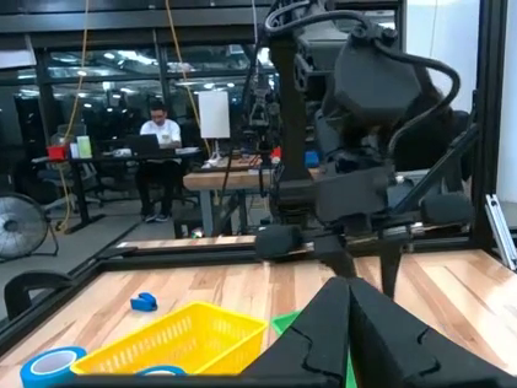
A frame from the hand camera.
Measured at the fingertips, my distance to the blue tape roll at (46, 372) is 0.423 metres.
